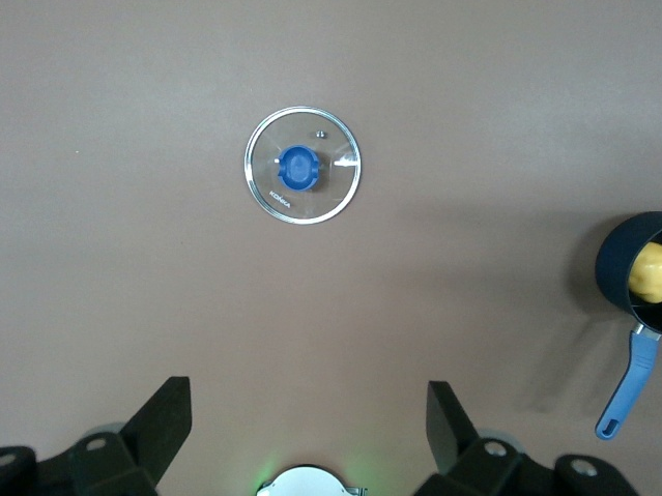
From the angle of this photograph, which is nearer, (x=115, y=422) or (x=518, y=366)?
(x=518, y=366)

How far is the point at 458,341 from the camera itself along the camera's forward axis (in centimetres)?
65.5

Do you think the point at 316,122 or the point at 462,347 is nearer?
the point at 316,122

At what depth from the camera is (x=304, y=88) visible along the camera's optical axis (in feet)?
1.902

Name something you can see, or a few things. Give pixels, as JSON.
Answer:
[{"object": "glass lid", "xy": [304, 166]}]

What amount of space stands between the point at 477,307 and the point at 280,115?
425 millimetres

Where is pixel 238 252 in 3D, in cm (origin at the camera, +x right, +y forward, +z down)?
(-14.6, 64.0, 0.7)

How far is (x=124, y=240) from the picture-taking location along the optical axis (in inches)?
25.40

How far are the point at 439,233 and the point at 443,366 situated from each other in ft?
0.742

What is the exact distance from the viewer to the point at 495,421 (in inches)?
26.96

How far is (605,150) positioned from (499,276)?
0.774 ft

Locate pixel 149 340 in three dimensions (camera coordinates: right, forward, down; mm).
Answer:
(-309, 683, 158)

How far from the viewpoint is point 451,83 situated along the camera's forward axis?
1.864 ft

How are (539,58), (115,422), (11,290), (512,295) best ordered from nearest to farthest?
(539,58) < (512,295) < (11,290) < (115,422)

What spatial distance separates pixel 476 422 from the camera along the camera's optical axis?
2.255 ft

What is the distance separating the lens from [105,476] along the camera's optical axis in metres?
0.088

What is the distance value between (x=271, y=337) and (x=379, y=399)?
0.703 feet

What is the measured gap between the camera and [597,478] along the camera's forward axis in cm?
9.0
